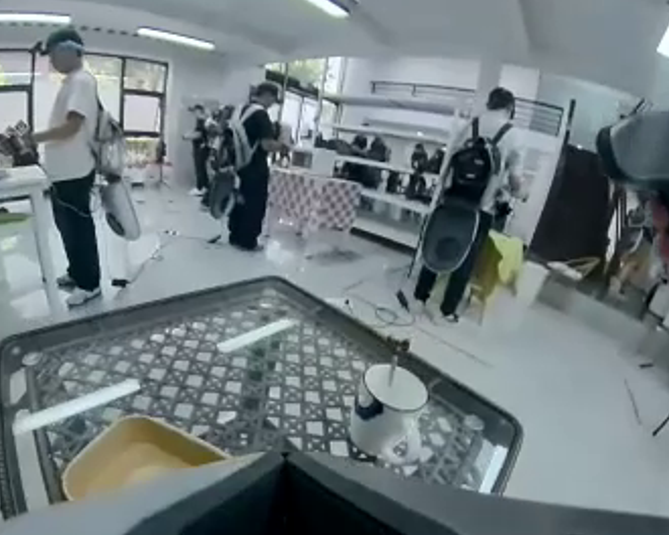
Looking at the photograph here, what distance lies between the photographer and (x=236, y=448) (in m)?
0.305

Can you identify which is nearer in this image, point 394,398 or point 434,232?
point 394,398

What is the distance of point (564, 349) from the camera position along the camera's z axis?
2.404 m

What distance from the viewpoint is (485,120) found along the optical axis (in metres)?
1.830

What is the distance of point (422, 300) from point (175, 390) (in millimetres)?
2286

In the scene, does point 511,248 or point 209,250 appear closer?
point 511,248

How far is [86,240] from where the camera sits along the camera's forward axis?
1.422m

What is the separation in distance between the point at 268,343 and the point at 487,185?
5.790 feet

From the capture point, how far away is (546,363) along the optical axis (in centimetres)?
209.7

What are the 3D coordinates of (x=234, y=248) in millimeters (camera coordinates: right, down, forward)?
(-976, -203, 2899)

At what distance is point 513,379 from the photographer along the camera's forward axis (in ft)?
5.933

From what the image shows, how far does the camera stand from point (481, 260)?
2441mm

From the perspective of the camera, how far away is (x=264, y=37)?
4387mm

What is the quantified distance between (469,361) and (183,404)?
76.55 inches

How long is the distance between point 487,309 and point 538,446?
1682mm

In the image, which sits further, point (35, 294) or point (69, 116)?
point (35, 294)

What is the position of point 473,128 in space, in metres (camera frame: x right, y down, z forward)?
(0.905, -0.899, 1.891)

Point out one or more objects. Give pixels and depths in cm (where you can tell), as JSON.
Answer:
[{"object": "yellow container", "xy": [140, 454]}, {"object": "mug", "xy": [396, 408], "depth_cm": 29.5}]
